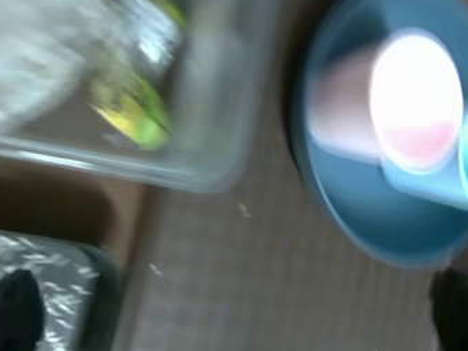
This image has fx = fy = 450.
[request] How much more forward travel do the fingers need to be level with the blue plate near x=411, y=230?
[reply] 8.1 inches more.
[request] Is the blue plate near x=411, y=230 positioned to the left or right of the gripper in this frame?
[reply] Right, that's it.
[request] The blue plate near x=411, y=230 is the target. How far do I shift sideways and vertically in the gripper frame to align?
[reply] You'd move 5.4 inches to the right and 5.8 inches down.
